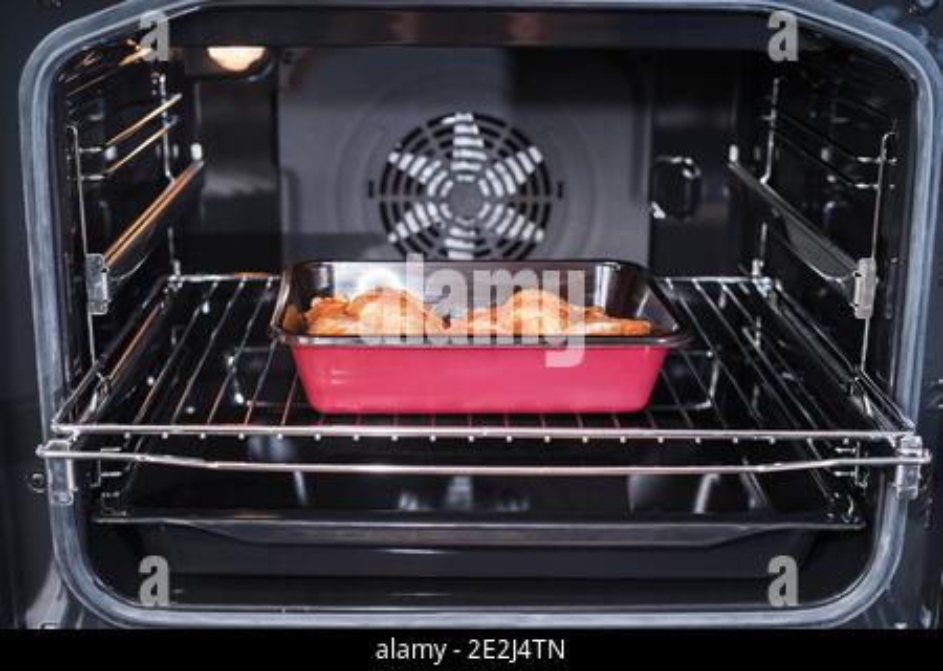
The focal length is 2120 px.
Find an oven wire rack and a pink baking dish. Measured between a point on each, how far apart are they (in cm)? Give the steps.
Oven wire rack: pixel (694, 395), depth ~ 133.1 cm
Pink baking dish: pixel (480, 359), depth ~ 120.3 cm
Difference in the image plane ~ 13.7 cm
Depth difference = 133.1 - 120.3 = 12.8 cm
Straight-line distance = sqrt(difference in the image plane**2 + depth difference**2) = sqrt(13.7**2 + 12.8**2) = 18.7 cm
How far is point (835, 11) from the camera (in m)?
1.09
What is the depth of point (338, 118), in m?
1.37
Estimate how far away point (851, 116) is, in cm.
122.8
